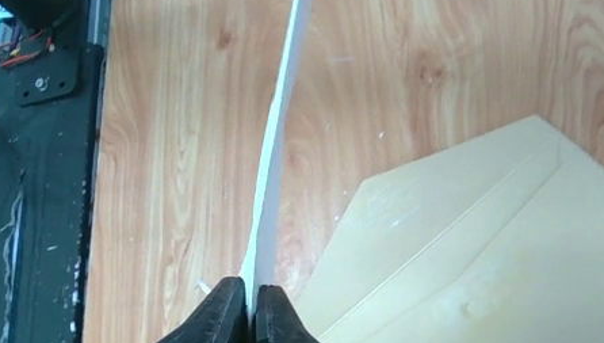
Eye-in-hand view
### How far back from the lens is the point at <603, 313>? Give it in centimeters. Digits only.
32.9

### What distance separates the point at <396, 76> from the point at <535, 210>? Give it in centimeters. Digits only.
13.5

### Does the camera see the point at <528, 163> from a shorter distance than the point at <48, 187>? Answer yes or no.
yes

### Which is farther from the spot the photo was taken from, the point at <396, 76> or the point at <505, 269>?
point at <396, 76>

### From the camera, how far is the point at <535, 210>? Give it in centimeters. Digits only.
36.1

### Where along the depth axis is the point at <20, 218>, counting from the camera? Give it in centimeters. Digits only.
48.2

### Estimate the real-world distance between the point at <528, 163> and the point at <48, 187>. Give it in centimeters. Digits only.
37.7

